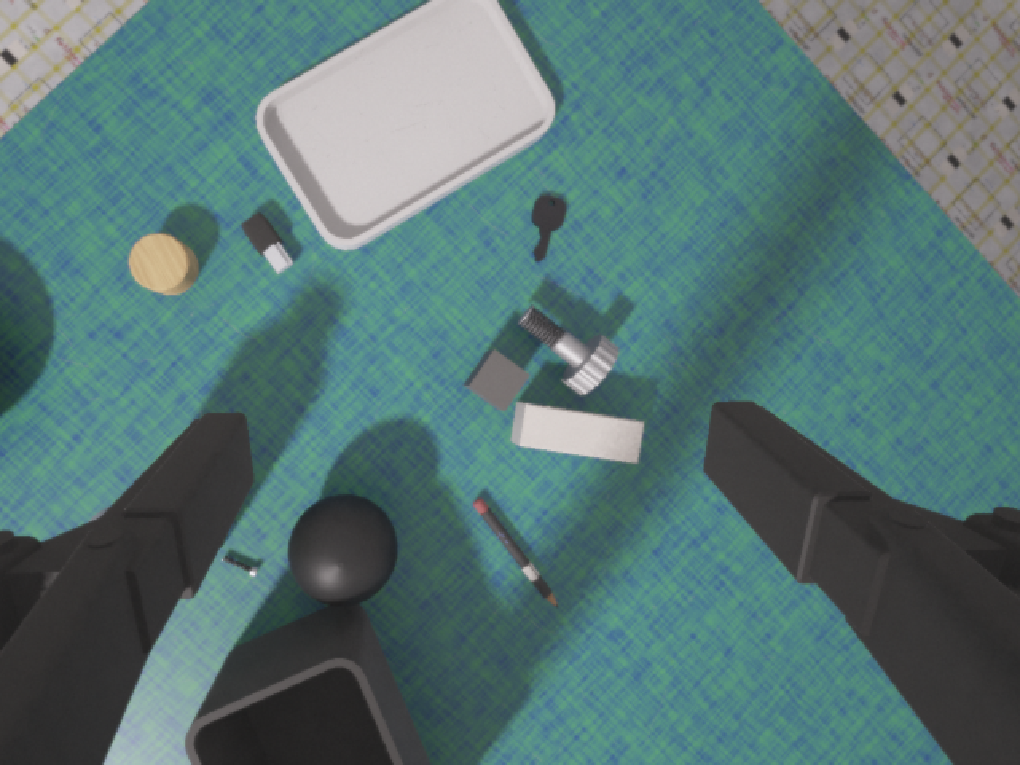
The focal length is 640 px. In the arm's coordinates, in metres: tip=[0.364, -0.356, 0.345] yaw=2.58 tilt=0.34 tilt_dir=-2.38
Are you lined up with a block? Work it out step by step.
Block: pixel (496, 380)
Going straight down, the gripper lands at: (409, 395)
Offset right in the picture ~ 0.052 m
Offset up in the picture ~ 0.009 m
Picture right, in the arm's axes = (cos(yaw), sin(yaw)) = (cos(2.58), sin(2.58)) = (-0.846, 0.533)
Picture up, in the arm's axes = (-sin(yaw), cos(yaw)) = (-0.533, -0.846)
Move = offset right * picture right + offset up * picture up = 0.052 * (-0.846, 0.533) + 0.009 * (-0.533, -0.846) = (-0.049, 0.020) m
New position = tip + move = (0.364, -0.356) + (-0.049, 0.020) = (0.315, -0.336) m
Length of the move = sqrt((-0.049)**2 + 0.020**2) = 0.053 m
Lined up (within 0.02 m)? 0.053 >= 0.02, so no
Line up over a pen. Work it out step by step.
Pen: pixel (515, 550)
Going straight down, the gripper lands at: (409, 395)
Offset right in the picture ~ 0.067 m
Offset up in the picture ~ -0.102 m
Picture right, in the arm's axes = (cos(yaw), sin(yaw)) = (cos(2.58), sin(2.58)) = (-0.846, 0.533)
Picture up, in the arm's axes = (-sin(yaw), cos(yaw)) = (-0.533, -0.846)
Move = offset right * picture right + offset up * picture up = 0.067 * (-0.846, 0.533) + (-0.102) * (-0.533, -0.846) = (-0.002, 0.122) m
New position = tip + move = (0.364, -0.356) + (-0.002, 0.122) = (0.362, -0.234) m
Length of the move = sqrt((-0.002)**2 + 0.122**2) = 0.122 m
Lined up already (within 0.02 m)? 0.122 >= 0.02, so no
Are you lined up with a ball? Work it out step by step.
Ball: pixel (343, 550)
Going straight down, the gripper lands at: (409, 395)
Offset right in the picture ~ -0.042 m
Offset up in the picture ~ -0.082 m
Picture right, in the arm's axes = (cos(yaw), sin(yaw)) = (cos(2.58), sin(2.58)) = (-0.846, 0.533)
Picture up, in the arm's axes = (-sin(yaw), cos(yaw)) = (-0.533, -0.846)
Move = offset right * picture right + offset up * picture up = -0.042 * (-0.846, 0.533) + (-0.082) * (-0.533, -0.846) = (0.079, 0.047) m
New position = tip + move = (0.364, -0.356) + (0.079, 0.047) = (0.443, -0.309) m
Length of the move = sqrt(0.079**2 + 0.047**2) = 0.092 m
Lined up (within 0.02 m)? 0.092 >= 0.02, so no
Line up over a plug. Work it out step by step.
Plug: pixel (266, 241)
Going straight down, the gripper lands at: (409, 395)
Offset right in the picture ~ -0.086 m
Offset up in the picture ~ 0.097 m
Picture right, in the arm's axes = (cos(yaw), sin(yaw)) = (cos(2.58), sin(2.58)) = (-0.846, 0.533)
Picture up, in the arm's axes = (-sin(yaw), cos(yaw)) = (-0.533, -0.846)
Move = offset right * picture right + offset up * picture up = -0.086 * (-0.846, 0.533) + 0.097 * (-0.533, -0.846) = (0.021, -0.128) m
New position = tip + move = (0.364, -0.356) + (0.021, -0.128) = (0.385, -0.484) m
Length of the move = sqrt(0.021**2 + (-0.128)**2) = 0.130 m
Lined up already (within 0.02 m)? 0.130 >= 0.02, so no
